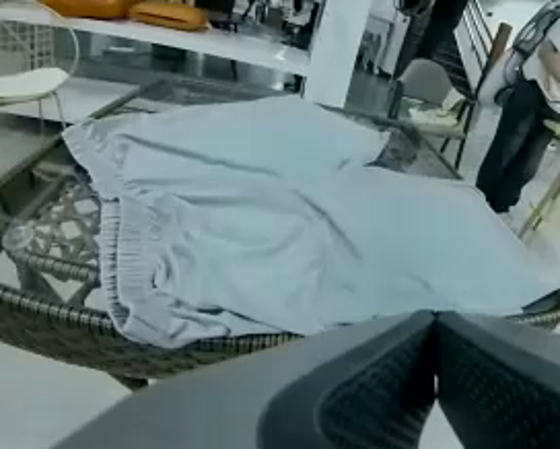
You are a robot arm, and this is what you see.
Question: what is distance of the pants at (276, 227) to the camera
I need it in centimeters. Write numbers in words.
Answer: Thirty-three centimetres

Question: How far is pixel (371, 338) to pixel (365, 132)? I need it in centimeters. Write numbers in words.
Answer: Fifty-eight centimetres

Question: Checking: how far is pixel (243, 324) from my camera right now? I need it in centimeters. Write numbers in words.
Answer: Twenty-three centimetres

